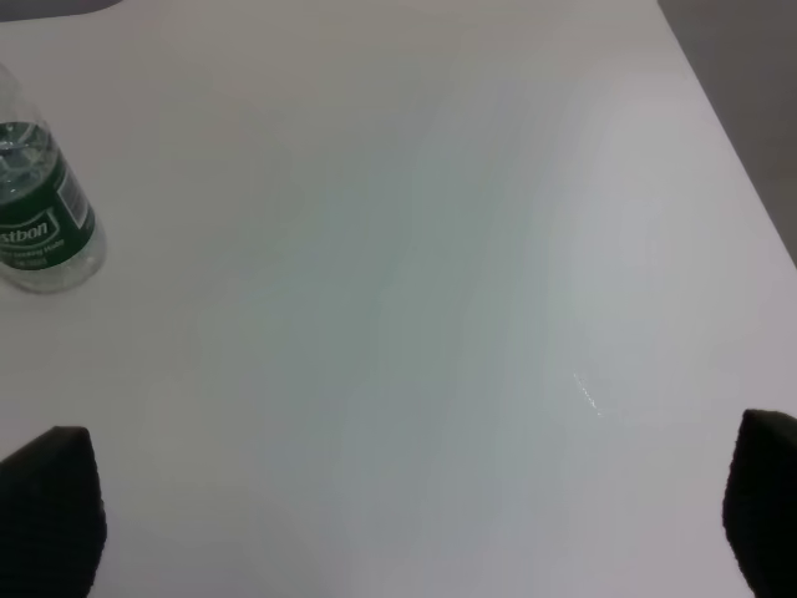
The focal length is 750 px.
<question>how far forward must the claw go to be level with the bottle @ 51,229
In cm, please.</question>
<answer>25.1 centimeters in the pointing direction.</answer>
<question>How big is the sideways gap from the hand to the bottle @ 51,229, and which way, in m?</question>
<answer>Approximately 0.169 meters to the left.</answer>
